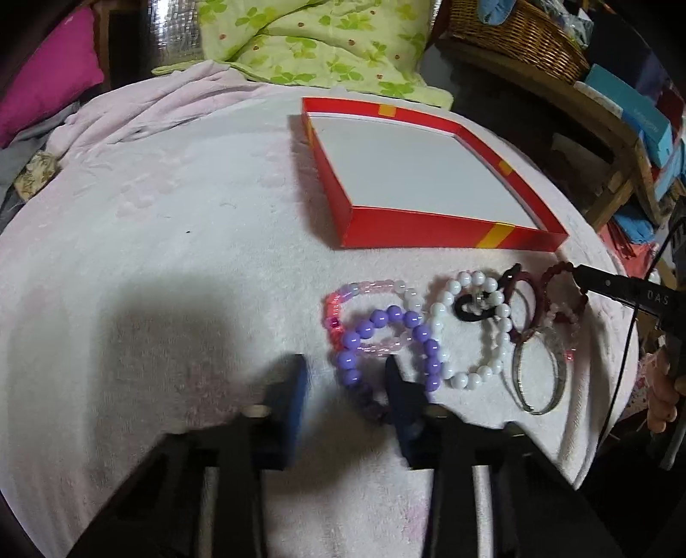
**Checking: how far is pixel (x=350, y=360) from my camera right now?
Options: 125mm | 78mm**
125mm

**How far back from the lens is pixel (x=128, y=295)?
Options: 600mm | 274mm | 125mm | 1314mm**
125mm

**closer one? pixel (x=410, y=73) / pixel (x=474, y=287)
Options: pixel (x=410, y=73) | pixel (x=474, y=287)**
pixel (x=474, y=287)

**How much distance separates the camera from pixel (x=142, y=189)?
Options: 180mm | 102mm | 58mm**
180mm

